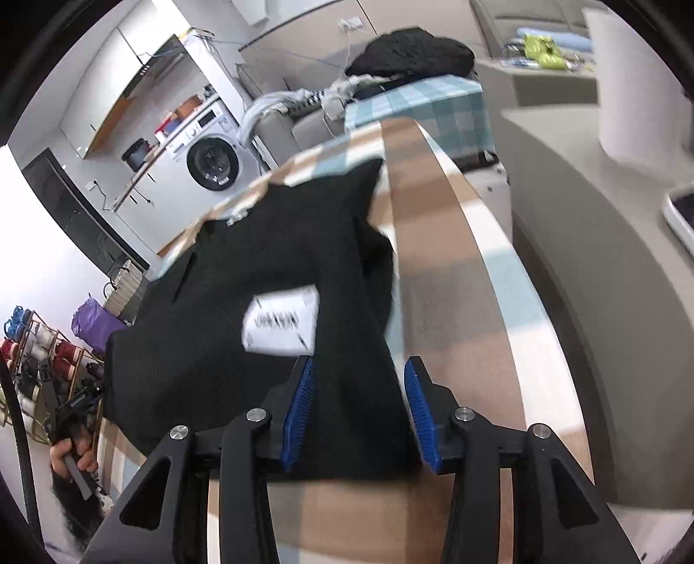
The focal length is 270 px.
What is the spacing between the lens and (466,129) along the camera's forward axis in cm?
88.8

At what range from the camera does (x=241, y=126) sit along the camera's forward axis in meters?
1.516

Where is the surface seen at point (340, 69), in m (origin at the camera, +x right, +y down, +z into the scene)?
(-0.153, -2.094, 1.758)

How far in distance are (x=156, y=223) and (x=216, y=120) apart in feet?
5.094

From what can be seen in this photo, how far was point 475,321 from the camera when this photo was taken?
16.1 centimetres

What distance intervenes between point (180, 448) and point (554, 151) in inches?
11.33

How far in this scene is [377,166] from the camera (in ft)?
1.086

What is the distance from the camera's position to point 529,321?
143mm

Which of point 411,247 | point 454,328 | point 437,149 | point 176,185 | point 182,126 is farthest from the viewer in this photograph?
point 176,185

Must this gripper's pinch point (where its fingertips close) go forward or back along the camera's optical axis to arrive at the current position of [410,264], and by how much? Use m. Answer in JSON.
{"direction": "forward", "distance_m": 0.085}

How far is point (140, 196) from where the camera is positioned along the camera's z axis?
2.078m

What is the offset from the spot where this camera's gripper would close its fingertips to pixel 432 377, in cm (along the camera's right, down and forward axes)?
(4.5, 1.2, 2.3)

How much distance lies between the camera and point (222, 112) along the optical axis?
5.212ft

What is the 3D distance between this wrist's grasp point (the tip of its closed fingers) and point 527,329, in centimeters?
10.8

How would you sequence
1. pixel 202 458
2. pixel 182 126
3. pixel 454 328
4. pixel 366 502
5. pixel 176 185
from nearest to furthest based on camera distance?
pixel 202 458
pixel 366 502
pixel 454 328
pixel 182 126
pixel 176 185

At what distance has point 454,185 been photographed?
256mm

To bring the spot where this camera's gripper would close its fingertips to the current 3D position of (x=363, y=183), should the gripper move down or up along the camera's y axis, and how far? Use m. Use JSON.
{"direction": "up", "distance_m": 0.174}

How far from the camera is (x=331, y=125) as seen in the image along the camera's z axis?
1545 mm

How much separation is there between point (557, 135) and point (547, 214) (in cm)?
8.3

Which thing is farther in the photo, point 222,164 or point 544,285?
point 222,164

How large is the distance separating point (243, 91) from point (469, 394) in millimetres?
2510

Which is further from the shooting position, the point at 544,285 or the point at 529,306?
the point at 544,285

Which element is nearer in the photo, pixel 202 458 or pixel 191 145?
pixel 202 458

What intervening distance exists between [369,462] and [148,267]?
3688 mm

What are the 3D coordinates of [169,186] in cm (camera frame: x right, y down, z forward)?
(-194.8, -114.7, 205.3)

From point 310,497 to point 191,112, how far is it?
8.774 feet

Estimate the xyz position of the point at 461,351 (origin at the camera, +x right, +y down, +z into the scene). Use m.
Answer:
(0.065, 0.034, 0.154)
